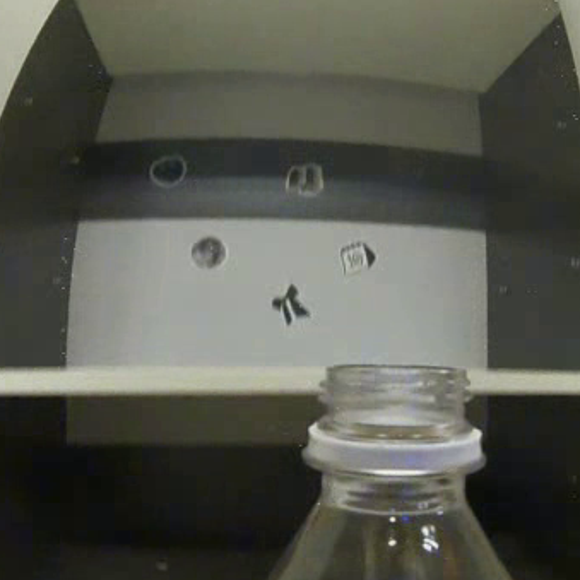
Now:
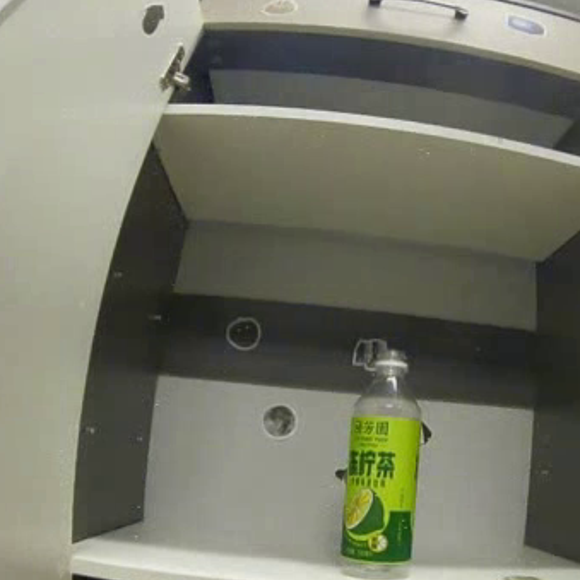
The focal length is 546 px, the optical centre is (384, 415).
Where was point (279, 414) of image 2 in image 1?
[208, 246]
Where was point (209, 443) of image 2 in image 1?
[133, 281]
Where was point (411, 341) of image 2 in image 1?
[349, 168]
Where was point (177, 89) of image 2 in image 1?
out of view
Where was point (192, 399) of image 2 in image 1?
[114, 239]
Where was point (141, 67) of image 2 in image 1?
out of view
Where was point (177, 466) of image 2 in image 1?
[99, 306]
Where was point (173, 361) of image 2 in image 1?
[93, 205]
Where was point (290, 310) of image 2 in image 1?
[218, 148]
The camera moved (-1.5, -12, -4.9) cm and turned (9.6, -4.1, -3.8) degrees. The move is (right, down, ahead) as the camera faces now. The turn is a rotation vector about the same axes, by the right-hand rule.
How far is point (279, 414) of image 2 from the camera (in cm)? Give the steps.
In image 1: (208, 246)
Lens distortion: too large to triangulate
Estimated depth ≈ 65.6 cm
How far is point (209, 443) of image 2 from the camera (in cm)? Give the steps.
In image 1: (133, 281)
Lens distortion: too large to triangulate
Estimated depth ≈ 64.1 cm
